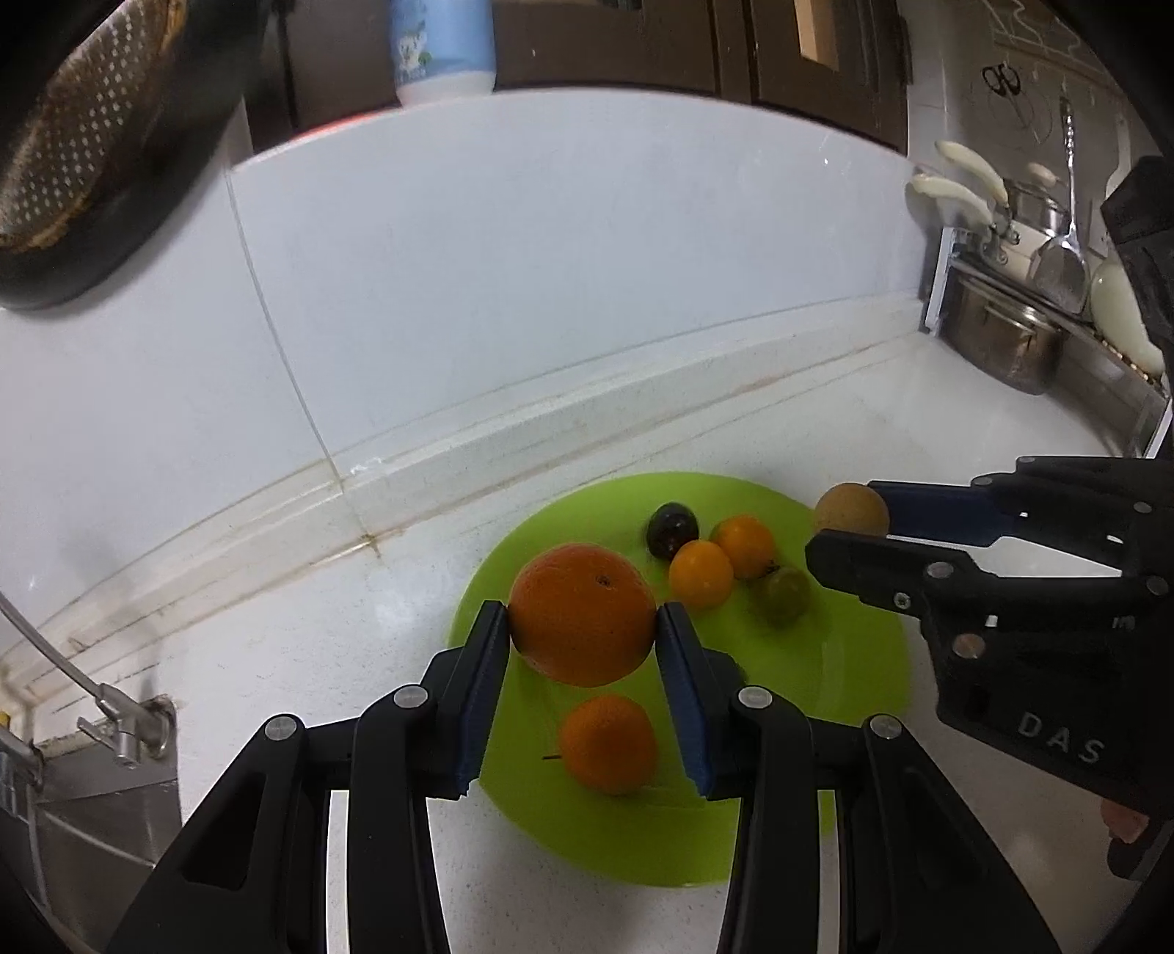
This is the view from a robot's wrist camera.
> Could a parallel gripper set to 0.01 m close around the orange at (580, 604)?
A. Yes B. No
B. No
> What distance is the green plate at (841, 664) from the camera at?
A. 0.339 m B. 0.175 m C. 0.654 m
B. 0.175 m
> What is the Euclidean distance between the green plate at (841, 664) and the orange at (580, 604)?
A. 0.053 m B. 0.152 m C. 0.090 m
B. 0.152 m
